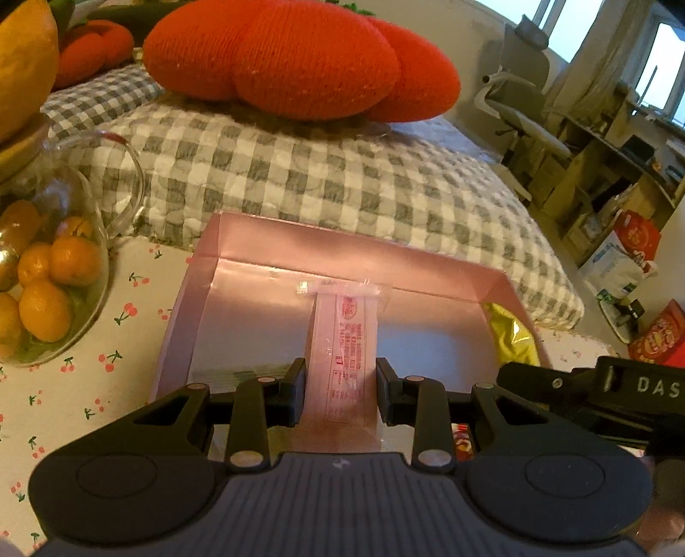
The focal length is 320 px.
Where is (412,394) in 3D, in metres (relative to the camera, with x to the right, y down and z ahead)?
(0.025, 0.036, 0.104)

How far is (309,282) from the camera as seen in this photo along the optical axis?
24.8cm

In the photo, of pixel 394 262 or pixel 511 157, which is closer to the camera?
pixel 394 262

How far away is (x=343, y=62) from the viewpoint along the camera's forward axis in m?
0.20

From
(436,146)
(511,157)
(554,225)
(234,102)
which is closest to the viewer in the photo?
(234,102)

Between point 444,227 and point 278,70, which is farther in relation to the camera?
point 444,227

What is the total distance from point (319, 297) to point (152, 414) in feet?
0.33

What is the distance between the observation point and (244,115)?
0.839ft

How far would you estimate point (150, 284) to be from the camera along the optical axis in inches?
7.92

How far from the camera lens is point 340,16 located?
0.20 meters

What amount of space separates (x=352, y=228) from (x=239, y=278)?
97mm

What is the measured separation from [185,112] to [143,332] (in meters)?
0.20

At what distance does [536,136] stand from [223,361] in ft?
5.70

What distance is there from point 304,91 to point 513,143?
6.101 ft

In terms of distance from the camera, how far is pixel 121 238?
0.21 meters

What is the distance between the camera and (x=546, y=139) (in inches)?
49.43

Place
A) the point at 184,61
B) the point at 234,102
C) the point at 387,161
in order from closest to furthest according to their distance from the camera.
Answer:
the point at 184,61 → the point at 234,102 → the point at 387,161

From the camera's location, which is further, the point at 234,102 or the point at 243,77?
the point at 234,102

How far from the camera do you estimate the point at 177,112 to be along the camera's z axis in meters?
0.23

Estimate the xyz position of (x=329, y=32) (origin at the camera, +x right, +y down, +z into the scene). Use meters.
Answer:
(-0.008, -0.206, 0.192)

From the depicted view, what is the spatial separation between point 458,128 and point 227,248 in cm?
55.2

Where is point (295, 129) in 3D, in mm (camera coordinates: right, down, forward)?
(-41, -150, 268)

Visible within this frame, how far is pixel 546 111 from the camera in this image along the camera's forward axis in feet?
4.93
